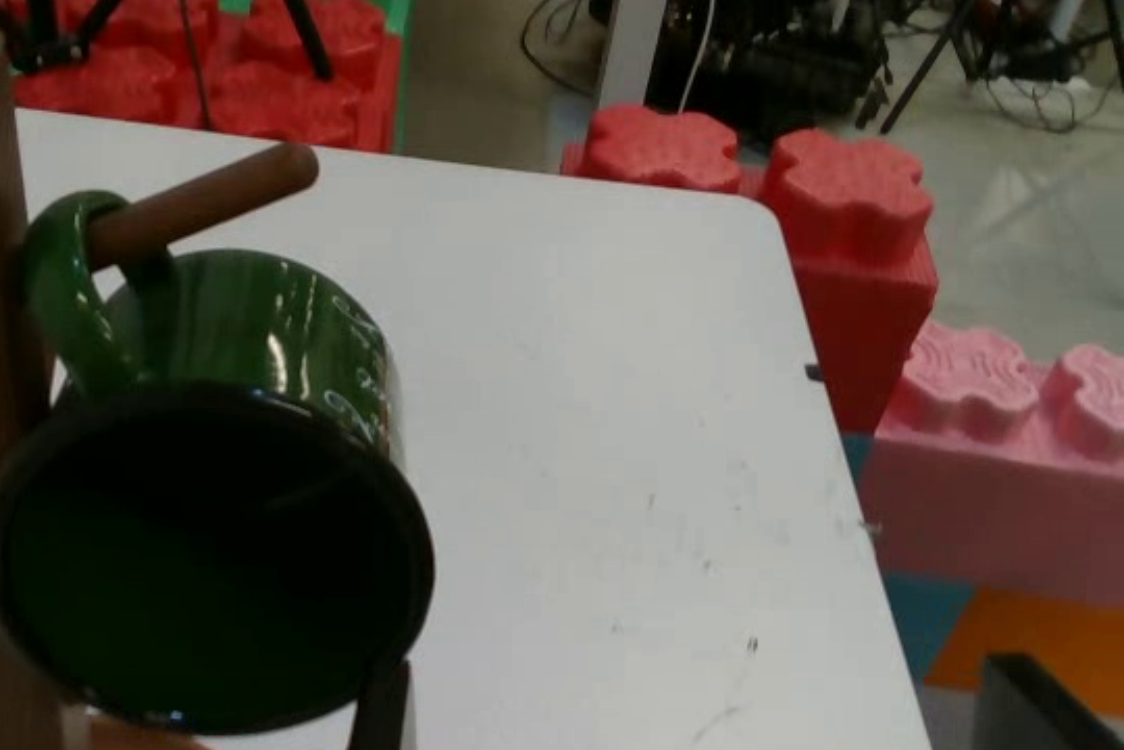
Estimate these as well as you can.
[INFO] the green mug near (205, 555) aperture needed (cm): 7.5
[INFO] the green mug near (205, 555) long side (cm): 10.6
[INFO] the green mug near (205, 555) depth (cm): 30.7
